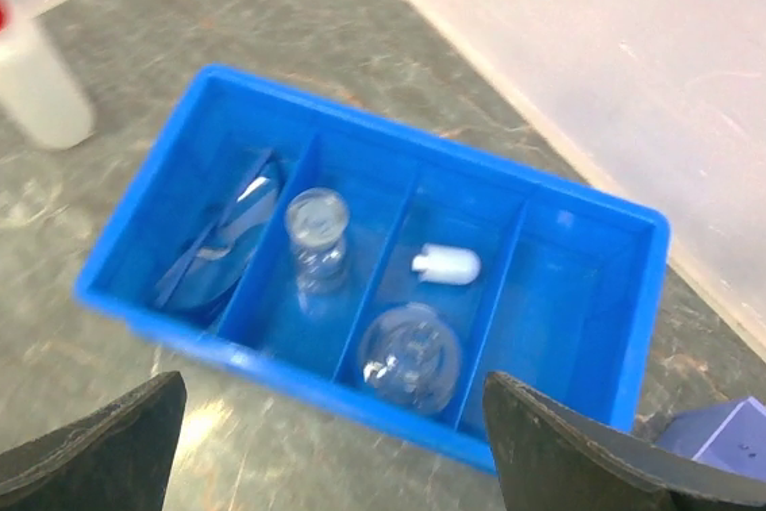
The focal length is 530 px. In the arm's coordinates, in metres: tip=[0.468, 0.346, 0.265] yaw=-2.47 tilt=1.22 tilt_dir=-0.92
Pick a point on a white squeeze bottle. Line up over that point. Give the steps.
White squeeze bottle: pixel (7, 49)
Going straight down, the gripper lands at: (323, 462)
Gap right in the image ≈ -0.222 m
Gap up in the image ≈ 0.269 m
Image right, in the arm's axes = (cos(yaw), sin(yaw)) = (cos(-2.47), sin(-2.47)) = (-0.783, -0.622)
Image up, in the arm's axes = (-sin(yaw), cos(yaw)) = (0.622, -0.783)
Move = gap right × image right + gap up × image up = -0.222 × (-0.783, -0.622) + 0.269 × (0.622, -0.783) = (0.341, -0.073) m
New position = tip + move = (0.468, 0.346) + (0.341, -0.073) = (0.809, 0.273) m
Distance to move = √(0.341² + (-0.073)²) = 0.349 m
Lined up before moving (within 0.02 m)? 0.349 ≥ 0.02, so no
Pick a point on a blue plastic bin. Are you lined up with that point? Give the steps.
Blue plastic bin: pixel (559, 308)
Going straight down, the gripper lands at: (323, 462)
Gap right in the image ≈ 0.186 m
Gap up in the image ≈ 0.114 m
Image right, in the arm's axes = (cos(yaw), sin(yaw)) = (cos(-2.47), sin(-2.47)) = (-0.783, -0.622)
Image up, in the arm's axes = (-sin(yaw), cos(yaw)) = (0.622, -0.783)
Move = gap right × image right + gap up × image up = 0.186 × (-0.783, -0.622) + 0.114 × (0.622, -0.783) = (-0.075, -0.205) m
New position = tip + move = (0.468, 0.346) + (-0.075, -0.205) = (0.393, 0.141) m
Distance to move = √((-0.075)² + (-0.205)²) = 0.218 m
Lined up (within 0.02 m)? 0.218 ≥ 0.02, so no
